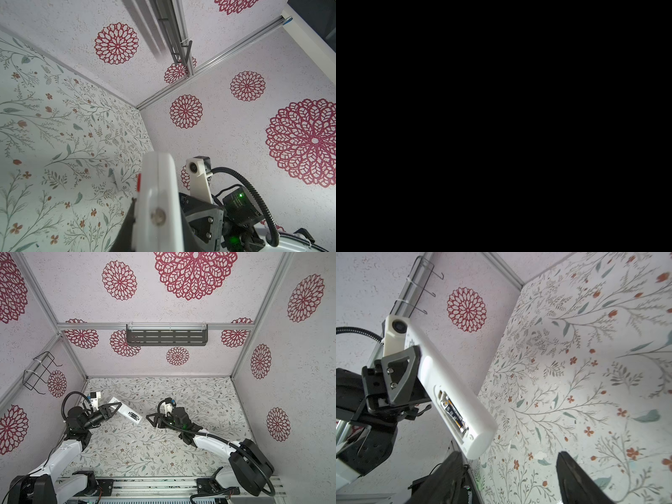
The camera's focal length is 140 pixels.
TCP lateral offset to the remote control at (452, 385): left: 58 mm
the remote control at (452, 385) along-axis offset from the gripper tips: 69 mm
